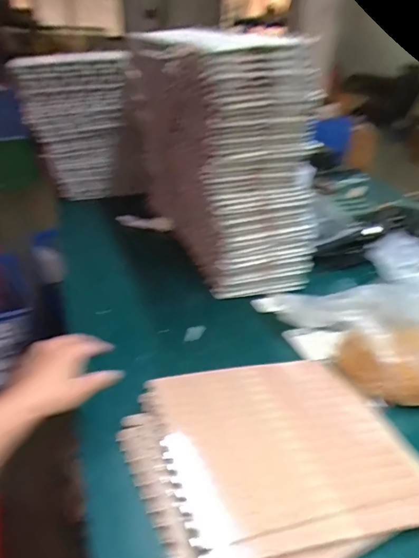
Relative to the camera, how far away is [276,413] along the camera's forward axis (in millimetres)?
564

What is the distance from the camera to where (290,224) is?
0.856 meters

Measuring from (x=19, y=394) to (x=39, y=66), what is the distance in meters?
1.013

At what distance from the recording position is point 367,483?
478mm

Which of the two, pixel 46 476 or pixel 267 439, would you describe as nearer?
pixel 267 439

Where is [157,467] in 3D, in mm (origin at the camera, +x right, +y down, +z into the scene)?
(-59, 215, 482)

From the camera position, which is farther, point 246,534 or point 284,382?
point 284,382

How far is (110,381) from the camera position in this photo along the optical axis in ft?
1.676

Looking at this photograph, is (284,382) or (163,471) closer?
(163,471)

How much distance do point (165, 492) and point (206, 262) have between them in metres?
0.539

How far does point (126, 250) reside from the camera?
109.3 cm

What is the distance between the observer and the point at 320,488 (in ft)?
1.532

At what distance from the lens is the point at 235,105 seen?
0.704 meters

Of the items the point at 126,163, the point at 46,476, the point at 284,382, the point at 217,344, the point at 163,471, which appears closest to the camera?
the point at 163,471

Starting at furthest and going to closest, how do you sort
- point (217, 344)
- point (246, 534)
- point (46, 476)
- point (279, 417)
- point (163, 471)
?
point (46, 476) > point (217, 344) > point (279, 417) > point (163, 471) > point (246, 534)

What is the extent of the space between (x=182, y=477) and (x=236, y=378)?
0.173 m

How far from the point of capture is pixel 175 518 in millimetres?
430

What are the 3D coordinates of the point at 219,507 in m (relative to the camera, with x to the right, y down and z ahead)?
(0.010, 0.238, 0.438)

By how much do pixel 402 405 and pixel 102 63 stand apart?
3.850 ft

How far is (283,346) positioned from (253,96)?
438mm

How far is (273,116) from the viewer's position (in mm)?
721

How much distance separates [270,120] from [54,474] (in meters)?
0.874

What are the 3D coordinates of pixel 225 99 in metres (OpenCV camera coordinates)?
(0.027, -0.297, 0.699)
